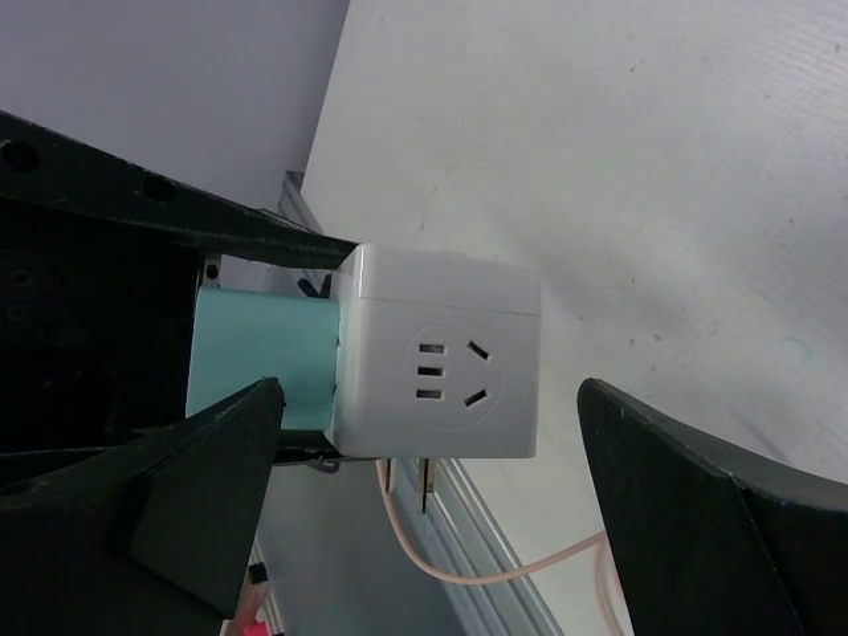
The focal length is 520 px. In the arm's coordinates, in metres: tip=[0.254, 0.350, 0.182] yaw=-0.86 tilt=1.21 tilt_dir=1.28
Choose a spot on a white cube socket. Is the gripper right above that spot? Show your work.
White cube socket: pixel (437, 374)
Where the gripper would land: (443, 388)
Error right in the image ≈ 0.003 m
Error up in the image ≈ 0.004 m
Image right, in the arm's axes = (cos(yaw), sin(yaw)) = (cos(-0.86), sin(-0.86)) = (0.652, -0.758)
Image up, in the arm's axes = (-sin(yaw), cos(yaw)) = (0.758, 0.652)
Move = error right × image right + error up × image up = 0.003 × (0.652, -0.758) + 0.004 × (0.758, 0.652) = (0.005, 0.000) m
Goal = tip + move = (0.254, 0.350) + (0.005, 0.000) = (0.259, 0.350) m
Length of the move = √(0.005² + 0.000²) = 0.005 m
Lined up (within 0.02 m)? 0.005 < 0.02, so yes
